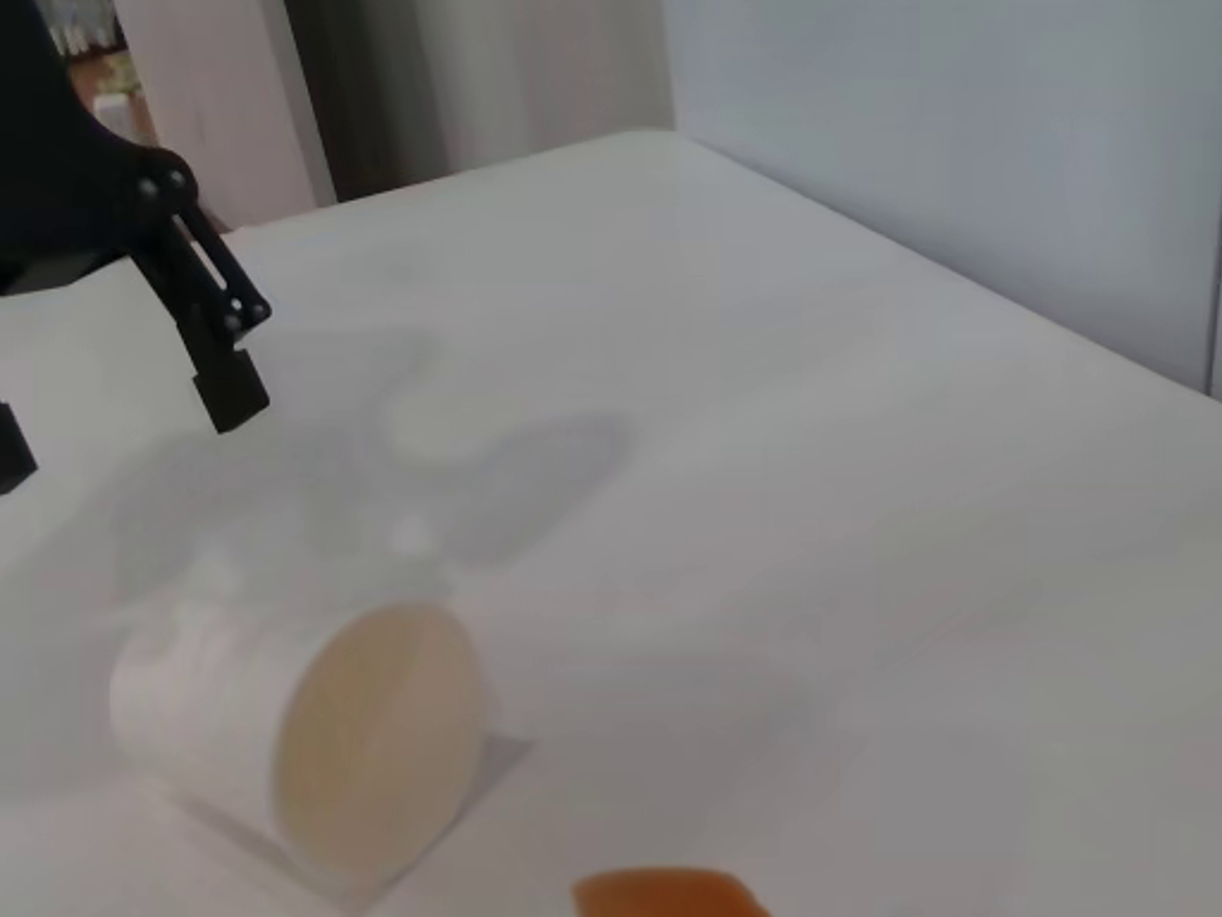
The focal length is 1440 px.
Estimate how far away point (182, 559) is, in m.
0.527
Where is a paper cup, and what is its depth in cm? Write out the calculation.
Position in the image: (325, 727)
Endpoints: (119, 742), (480, 747)
Size in pixels = √((480 − 119)² + (747 − 742)²) = 361 px
Actual size ≈ 9.5 cm
Distance from the camera = focal length × actual size / size in pixels = 1440 × 9.5 / 361 = 37.9 cm
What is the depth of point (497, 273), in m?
0.736
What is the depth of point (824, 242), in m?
0.745
